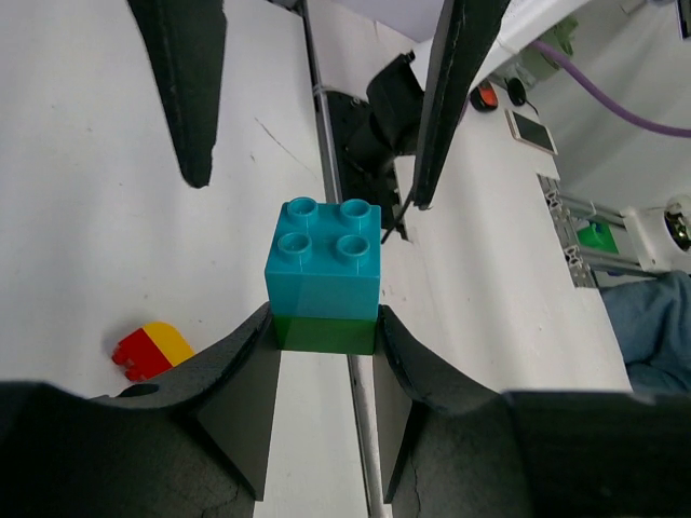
The actual distance between point (368,262) and point (333,395) is close to 0.329 m.
The actual distance between point (563,212) and point (329,297) is close to 0.840 m.
The actual distance between point (275,448) and point (434,300) is close to 0.280 m.
Point (329,297) lies at roughly 0.119 m from the camera.
